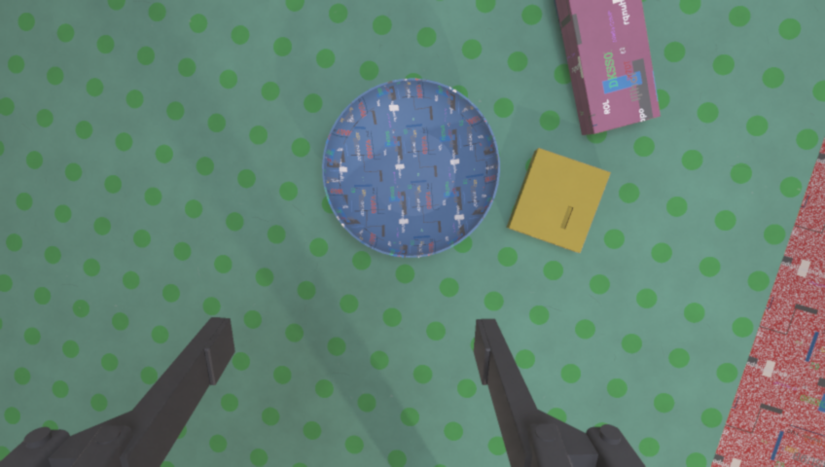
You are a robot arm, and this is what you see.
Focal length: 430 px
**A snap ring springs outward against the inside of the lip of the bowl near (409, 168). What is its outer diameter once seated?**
7 inches

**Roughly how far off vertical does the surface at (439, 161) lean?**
90°

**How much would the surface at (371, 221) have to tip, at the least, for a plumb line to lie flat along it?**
52°

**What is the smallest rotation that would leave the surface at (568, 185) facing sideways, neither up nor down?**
90°

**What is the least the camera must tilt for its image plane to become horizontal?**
5°

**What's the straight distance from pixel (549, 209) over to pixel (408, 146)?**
7 inches

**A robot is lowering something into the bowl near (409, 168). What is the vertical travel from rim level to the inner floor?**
2 inches

